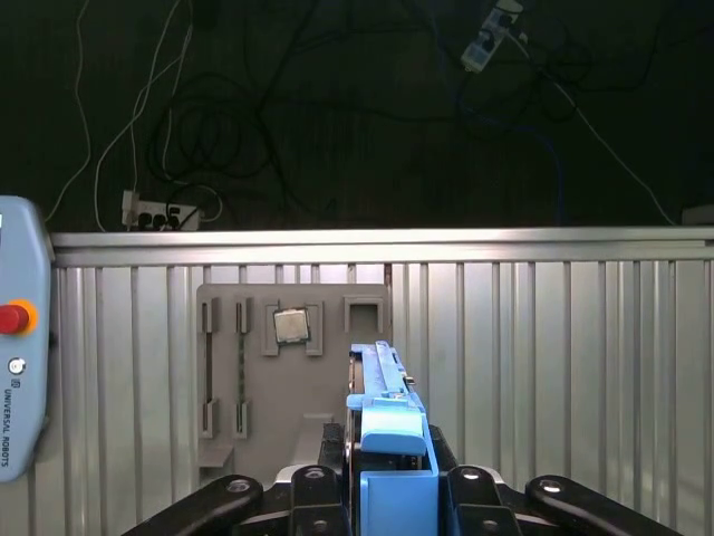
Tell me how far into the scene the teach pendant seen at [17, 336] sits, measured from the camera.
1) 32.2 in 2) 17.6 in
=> 2
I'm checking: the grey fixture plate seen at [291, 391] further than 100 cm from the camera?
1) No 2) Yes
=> 1
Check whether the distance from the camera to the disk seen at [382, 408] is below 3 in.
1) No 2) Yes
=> 1
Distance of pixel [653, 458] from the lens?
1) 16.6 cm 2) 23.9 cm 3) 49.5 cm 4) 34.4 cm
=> 3
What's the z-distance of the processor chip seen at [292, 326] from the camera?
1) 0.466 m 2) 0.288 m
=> 1
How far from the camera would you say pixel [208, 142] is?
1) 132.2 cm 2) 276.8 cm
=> 1
